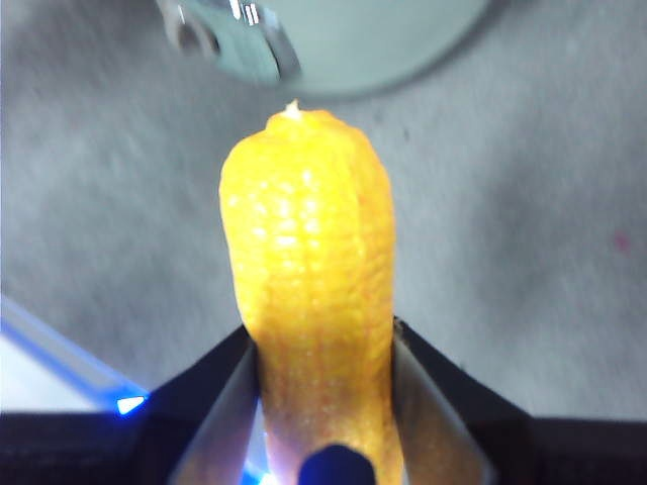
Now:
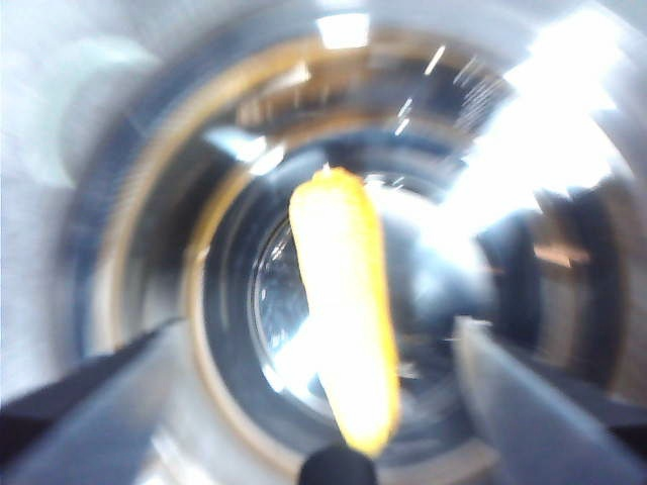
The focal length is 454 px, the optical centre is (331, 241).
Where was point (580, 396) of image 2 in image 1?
on the gripper
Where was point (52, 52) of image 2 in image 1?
out of view
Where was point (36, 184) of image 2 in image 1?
out of view
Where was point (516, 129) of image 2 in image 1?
out of view
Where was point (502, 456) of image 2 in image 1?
on the gripper
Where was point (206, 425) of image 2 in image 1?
on the gripper
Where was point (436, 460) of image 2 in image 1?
on the gripper
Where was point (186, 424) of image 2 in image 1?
on the gripper
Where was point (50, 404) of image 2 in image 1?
on the gripper
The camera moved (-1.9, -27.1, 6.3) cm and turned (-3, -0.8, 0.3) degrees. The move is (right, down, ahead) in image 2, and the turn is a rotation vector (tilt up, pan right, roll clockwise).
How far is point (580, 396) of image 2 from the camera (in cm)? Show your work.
Same point in image 1: it moves with the camera, so can't triangulate
Depth ≈ 7.4 cm
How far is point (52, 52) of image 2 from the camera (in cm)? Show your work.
Same point in image 1: out of view, so can't triangulate
Depth ≈ 32.9 cm
